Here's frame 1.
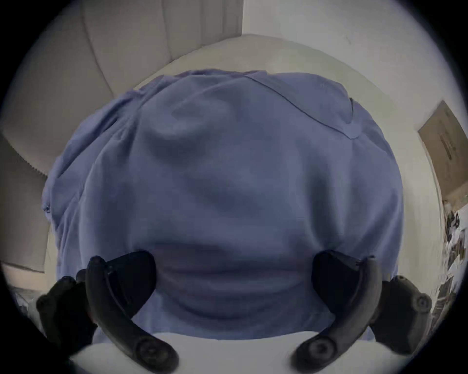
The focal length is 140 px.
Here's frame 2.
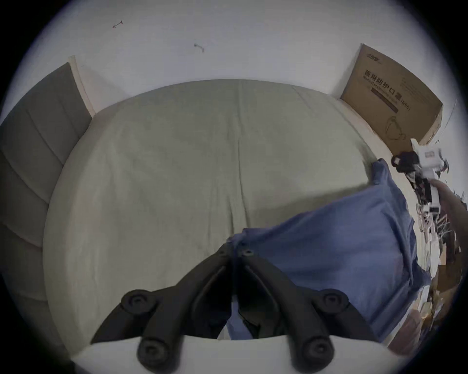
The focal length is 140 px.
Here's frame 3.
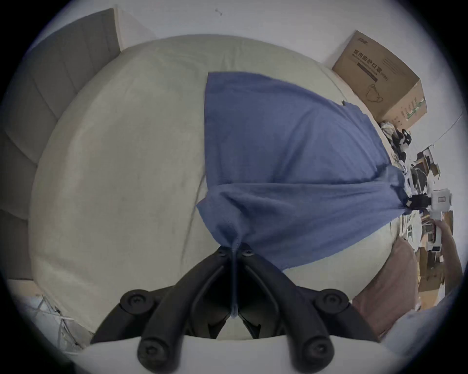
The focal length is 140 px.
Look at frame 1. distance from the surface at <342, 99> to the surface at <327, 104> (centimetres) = 3.9
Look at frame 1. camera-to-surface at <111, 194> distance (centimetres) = 9.8
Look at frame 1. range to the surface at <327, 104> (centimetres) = 13.3
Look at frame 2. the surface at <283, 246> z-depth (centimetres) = 15.5
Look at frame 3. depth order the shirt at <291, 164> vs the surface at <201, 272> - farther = shirt at <291, 164>
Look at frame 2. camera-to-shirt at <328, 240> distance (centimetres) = 16.1
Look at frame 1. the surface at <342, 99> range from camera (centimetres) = 13.2
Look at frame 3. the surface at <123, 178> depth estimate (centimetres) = 14.9
